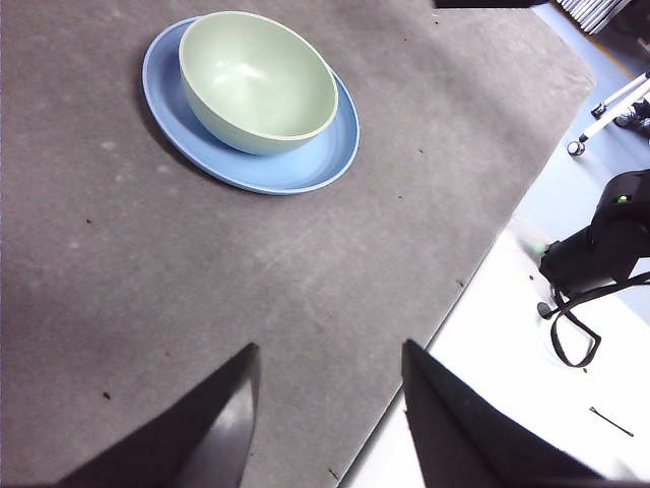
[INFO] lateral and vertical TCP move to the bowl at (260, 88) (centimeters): 7.3 left / 5.5 up
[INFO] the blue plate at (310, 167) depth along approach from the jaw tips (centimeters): 33.2
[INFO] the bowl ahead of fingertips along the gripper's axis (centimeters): 37.9
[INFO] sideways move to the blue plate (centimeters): 2.2 left
